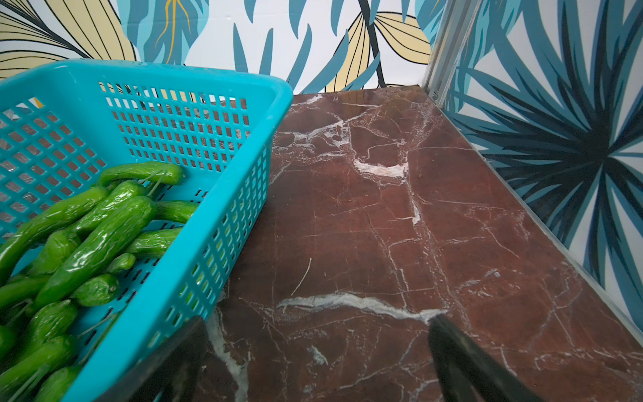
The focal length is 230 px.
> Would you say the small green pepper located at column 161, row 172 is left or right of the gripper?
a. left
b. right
a.
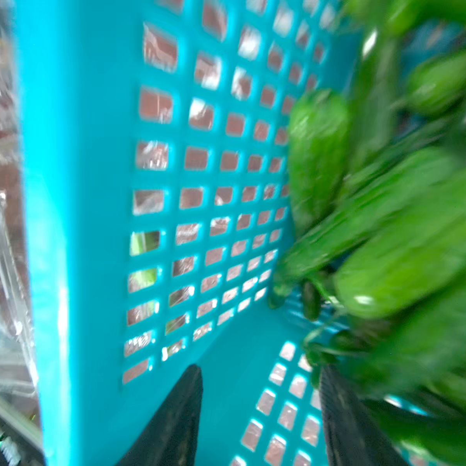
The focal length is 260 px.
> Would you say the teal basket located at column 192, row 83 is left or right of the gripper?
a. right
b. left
b.
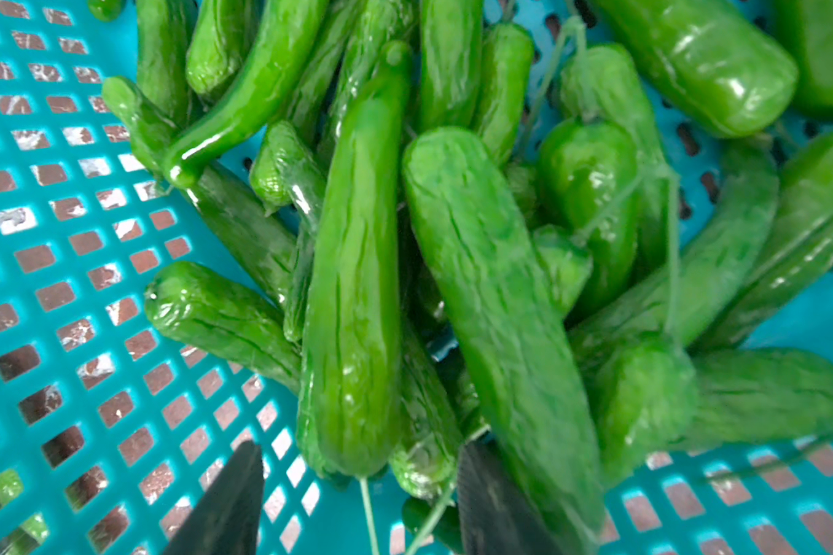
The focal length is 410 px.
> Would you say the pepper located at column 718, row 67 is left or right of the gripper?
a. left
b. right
b.
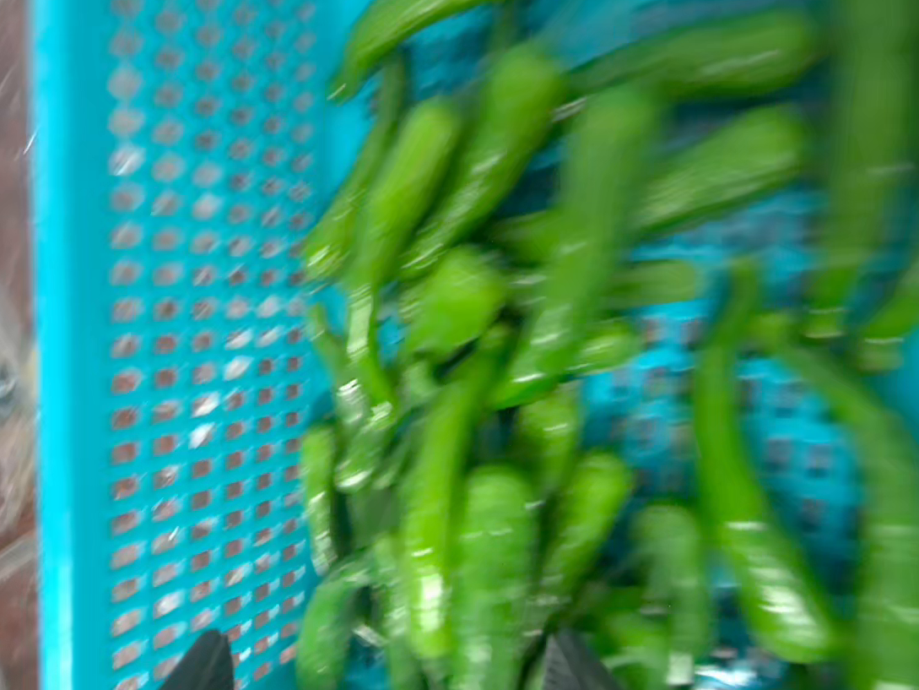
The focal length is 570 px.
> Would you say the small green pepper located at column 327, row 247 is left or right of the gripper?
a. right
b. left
b.
